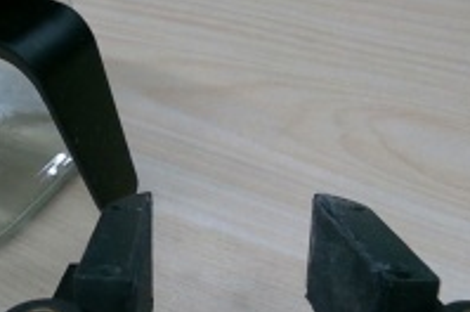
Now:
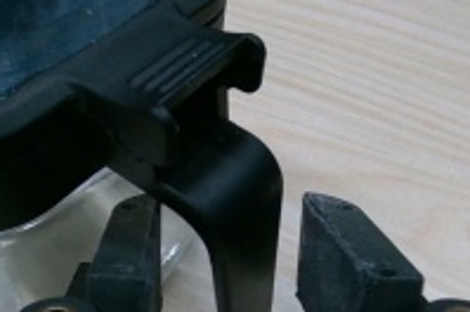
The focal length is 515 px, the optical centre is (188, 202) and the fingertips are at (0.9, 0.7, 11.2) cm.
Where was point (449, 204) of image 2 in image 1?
[320, 98]
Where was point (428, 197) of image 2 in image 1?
[302, 94]
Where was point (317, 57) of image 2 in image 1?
out of view
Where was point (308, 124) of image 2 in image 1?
[202, 50]
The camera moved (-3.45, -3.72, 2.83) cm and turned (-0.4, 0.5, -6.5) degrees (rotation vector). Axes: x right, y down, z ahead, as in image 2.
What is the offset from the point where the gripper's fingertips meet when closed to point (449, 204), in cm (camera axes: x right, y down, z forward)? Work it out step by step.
In image 1: (320, 98)
Lens distortion: small
With the camera's turn undone = (320, 98) rotated by (0.4, -0.5, 6.5) degrees = (327, 110)
Shift in x = 327 − 449 = -122 px
Pixels from centre = 327 − 188 = 139 px
Depth = (focal length × move right − pixels from centre × move ahead) ÷ shift = (515 × (-3.45) − 139 × 2.83) ÷ (-122) = (-1776.75 − 393.37) ÷ (-122) = -2170.12 ÷ (-122) = 17.8 cm
Right of the camera = (x − centre x) × depth ÷ focal length = (449 − 188) × 17.8 ÷ 515 = 9.0 cm
Down from the camera = (y − centre y) × depth ÷ focal length = (204 − 202) × 17.8 ÷ 515 = 0.1 cm
Offset = (right, down, depth) − fingertips = (9.0, 0.1, 17.8) − (0.9, 0.7, 11.2) = (8.1, -0.6, 6.6) cm
Between the fingers? no
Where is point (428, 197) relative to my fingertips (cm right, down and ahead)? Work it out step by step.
In image 1: (302, 94)
Lens distortion: small
With the camera's turn undone = (302, 94) rotated by (0.4, -0.5, 6.5) degrees = (309, 104)
Shift in x = 309 − 428 = -119 px
Pixels from centre = 309 − 188 = 121 px
Depth = (focal length × move right − pixels from centre × move ahead) ÷ shift = (515 × (-3.45) − 121 × 2.83) ÷ (-119) = (-1776.75 − 342.43) ÷ (-119) = -2119.18 ÷ (-119) = 17.8 cm
Right of the camera = (x − centre x) × depth ÷ focal length = (428 − 188) × 17.8 ÷ 515 = 8.3 cm
Down from the camera = (y − centre y) × depth ÷ focal length = (197 − 202) × 17.8 ÷ 515 = -0.2 cm
Offset = (right, down, depth) − fingertips = (8.3, -0.2, 17.8) − (0.9, 0.7, 11.2) = (7.4, -0.9, 6.6) cm
Between the fingers? no
